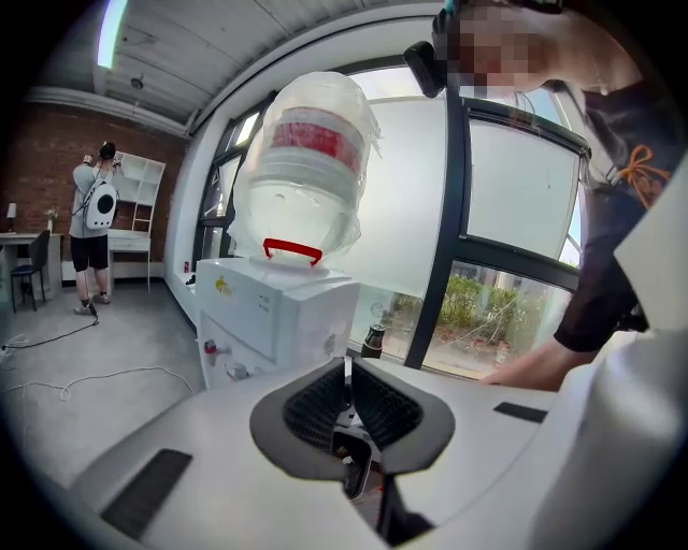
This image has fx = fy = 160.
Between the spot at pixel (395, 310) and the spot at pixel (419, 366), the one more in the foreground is the spot at pixel (419, 366).
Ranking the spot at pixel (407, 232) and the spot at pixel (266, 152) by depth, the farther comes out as the spot at pixel (407, 232).
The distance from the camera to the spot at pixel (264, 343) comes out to 202 millimetres.
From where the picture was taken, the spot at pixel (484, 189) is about 559 millimetres away.
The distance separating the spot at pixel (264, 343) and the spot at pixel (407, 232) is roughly 750 millimetres.
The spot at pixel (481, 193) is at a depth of 567 millimetres.
